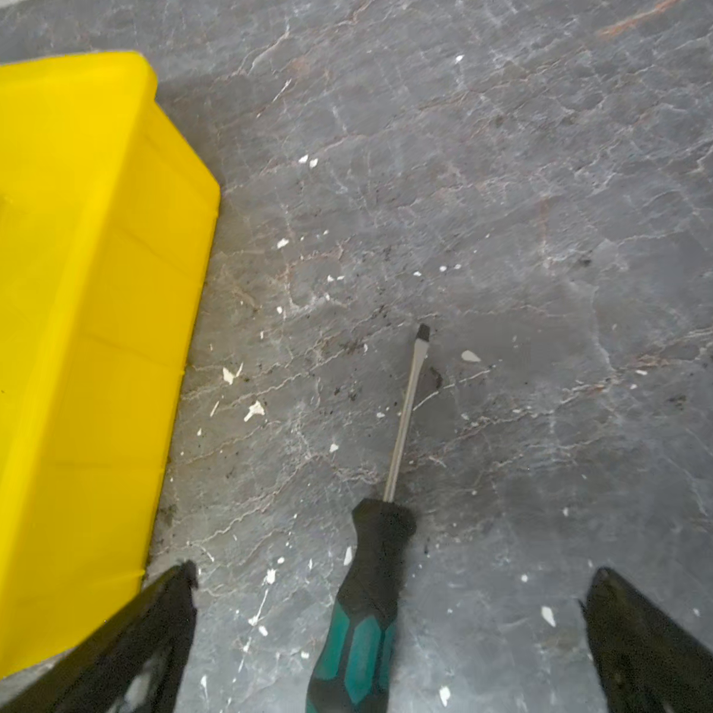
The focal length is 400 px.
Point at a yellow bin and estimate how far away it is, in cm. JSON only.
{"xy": [34, 196], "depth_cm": 25.1}
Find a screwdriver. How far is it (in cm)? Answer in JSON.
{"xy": [351, 672], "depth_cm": 14.4}
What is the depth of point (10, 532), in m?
0.126
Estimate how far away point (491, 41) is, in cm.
24.5
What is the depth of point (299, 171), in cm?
24.3
